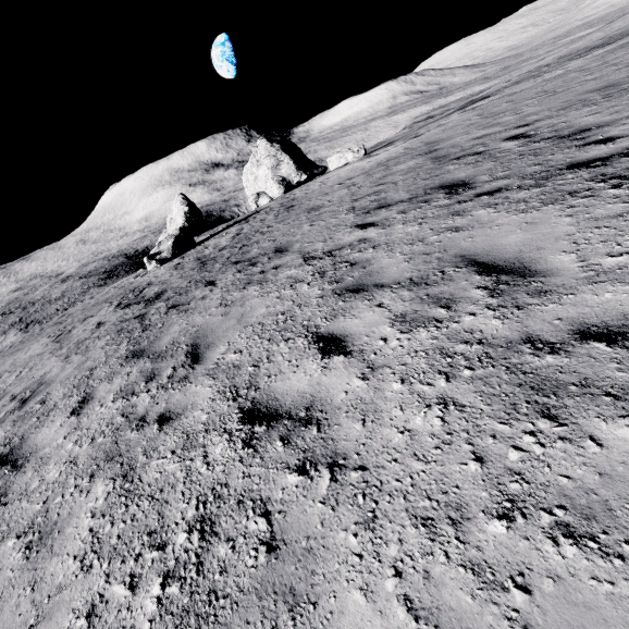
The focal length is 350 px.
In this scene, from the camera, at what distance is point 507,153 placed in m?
7.36

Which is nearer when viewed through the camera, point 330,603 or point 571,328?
point 330,603

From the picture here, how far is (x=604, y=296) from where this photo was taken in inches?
104

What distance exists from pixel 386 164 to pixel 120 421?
12.9 meters

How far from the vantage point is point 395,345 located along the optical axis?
3234 mm

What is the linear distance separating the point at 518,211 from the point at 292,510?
15.0ft

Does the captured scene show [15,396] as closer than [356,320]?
No

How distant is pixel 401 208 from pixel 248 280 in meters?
3.51

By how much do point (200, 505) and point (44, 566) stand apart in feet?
4.65

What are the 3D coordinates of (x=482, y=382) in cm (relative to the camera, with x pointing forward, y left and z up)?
(244, -121, -49)

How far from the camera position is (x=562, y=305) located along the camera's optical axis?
2749 millimetres

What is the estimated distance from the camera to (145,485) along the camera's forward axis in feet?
10.2

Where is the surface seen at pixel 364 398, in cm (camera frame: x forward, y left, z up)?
(283, -41, -69)

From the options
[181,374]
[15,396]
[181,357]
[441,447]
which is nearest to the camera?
[441,447]

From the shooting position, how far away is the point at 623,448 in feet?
5.62

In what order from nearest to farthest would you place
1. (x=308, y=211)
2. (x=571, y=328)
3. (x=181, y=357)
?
(x=571, y=328)
(x=181, y=357)
(x=308, y=211)

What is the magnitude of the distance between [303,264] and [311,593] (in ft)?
17.8

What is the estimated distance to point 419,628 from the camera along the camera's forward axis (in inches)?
58.8

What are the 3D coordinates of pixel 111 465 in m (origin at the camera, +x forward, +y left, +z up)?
(3.62, 2.06, -1.54)

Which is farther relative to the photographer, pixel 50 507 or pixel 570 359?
pixel 50 507

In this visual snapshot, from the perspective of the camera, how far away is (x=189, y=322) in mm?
6538

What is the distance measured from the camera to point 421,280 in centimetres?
407

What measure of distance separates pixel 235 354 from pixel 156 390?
3.85 feet
